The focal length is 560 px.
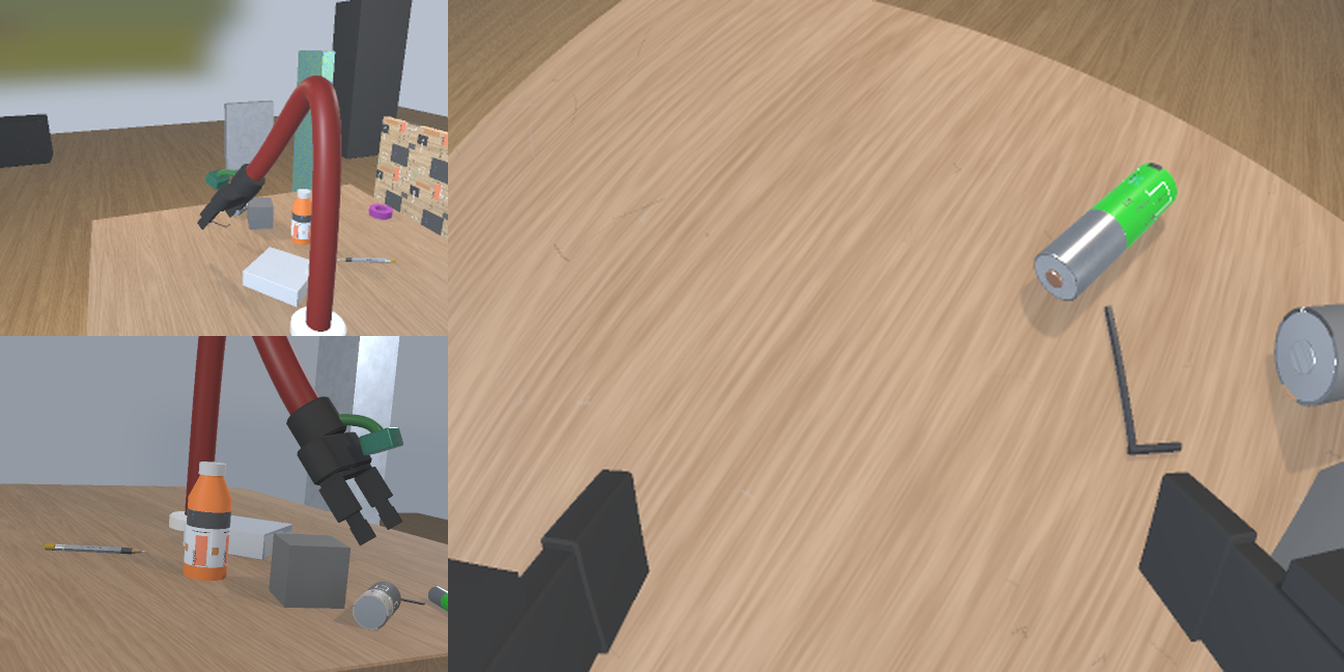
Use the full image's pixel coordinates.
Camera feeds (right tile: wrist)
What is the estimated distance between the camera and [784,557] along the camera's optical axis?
0.460 feet

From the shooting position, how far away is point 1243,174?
0.21 m

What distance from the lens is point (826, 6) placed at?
252 mm

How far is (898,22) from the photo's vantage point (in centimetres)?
24.5

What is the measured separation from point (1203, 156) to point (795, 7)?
20.9 centimetres

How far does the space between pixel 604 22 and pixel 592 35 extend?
14 millimetres

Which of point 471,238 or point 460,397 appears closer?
point 460,397

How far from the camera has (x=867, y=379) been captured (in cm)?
16.3

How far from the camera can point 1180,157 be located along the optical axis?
0.21m

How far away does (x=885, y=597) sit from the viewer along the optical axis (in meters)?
0.14

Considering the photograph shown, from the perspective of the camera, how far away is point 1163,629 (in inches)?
5.16

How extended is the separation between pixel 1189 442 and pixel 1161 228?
82mm

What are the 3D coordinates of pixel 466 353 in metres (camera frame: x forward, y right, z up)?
(0.166, -0.162, -0.004)

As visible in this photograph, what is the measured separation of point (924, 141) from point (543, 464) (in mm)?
178

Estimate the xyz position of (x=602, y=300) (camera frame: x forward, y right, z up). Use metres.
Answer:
(0.175, -0.102, 0.014)
